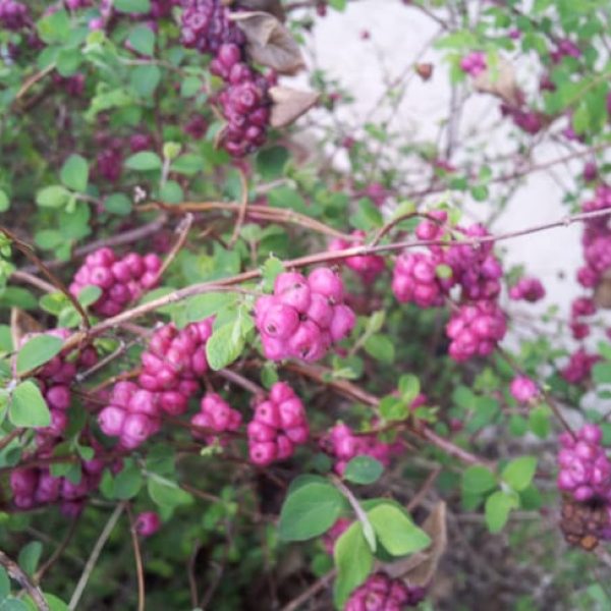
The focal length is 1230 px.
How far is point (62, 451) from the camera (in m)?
0.345
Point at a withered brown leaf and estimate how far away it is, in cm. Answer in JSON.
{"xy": [270, 42], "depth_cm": 38.2}
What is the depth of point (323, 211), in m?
0.446
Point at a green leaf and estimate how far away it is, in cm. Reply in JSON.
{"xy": [350, 562], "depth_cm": 33.3}
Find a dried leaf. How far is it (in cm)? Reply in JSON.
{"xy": [426, 557], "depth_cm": 36.4}
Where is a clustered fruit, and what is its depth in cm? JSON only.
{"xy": [450, 274], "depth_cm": 35.3}
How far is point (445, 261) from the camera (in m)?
0.356
